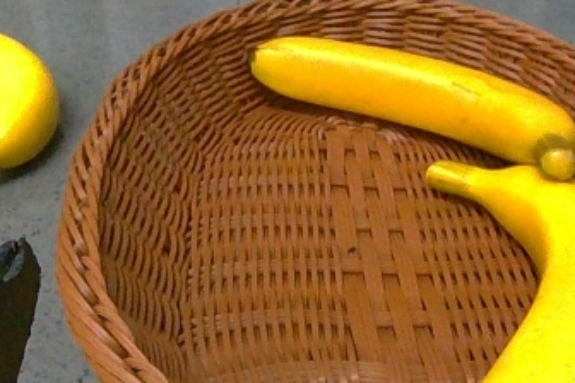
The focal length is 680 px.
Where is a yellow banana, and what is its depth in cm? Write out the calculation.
Position in the image: (469, 106)
Edges: (410, 124), (430, 59)
Apparent span = √((430 − 410)² + (124 − 59)²) = 68 px
Physical span ≈ 3.7 cm
Depth = focal length × physical span ÷ apparent span = 680 × 3.7 ÷ 68 = 37.0 cm
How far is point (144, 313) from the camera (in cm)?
25.0
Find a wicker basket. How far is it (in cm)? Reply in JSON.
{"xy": [291, 313], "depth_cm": 27.4}
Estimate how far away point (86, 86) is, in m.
0.463
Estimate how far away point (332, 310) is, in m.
0.276
